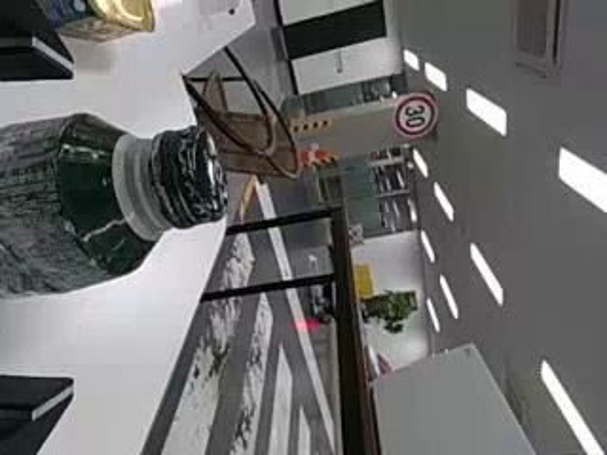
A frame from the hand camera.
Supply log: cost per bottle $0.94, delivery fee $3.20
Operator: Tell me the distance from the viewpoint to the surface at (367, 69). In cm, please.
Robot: 927.7 centimeters
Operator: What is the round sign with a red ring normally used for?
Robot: Showing a speed limit
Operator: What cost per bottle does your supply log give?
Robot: The log gives a cost of $0.94 per bottle.
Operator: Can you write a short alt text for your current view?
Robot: A sideways view of a dark bottle on a white surface in a large indoor space with a painted crosswalk and a round 30 sign.
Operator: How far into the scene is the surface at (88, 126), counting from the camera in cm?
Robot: 14.4 centimeters
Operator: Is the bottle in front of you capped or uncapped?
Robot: The bottle has its cap on.
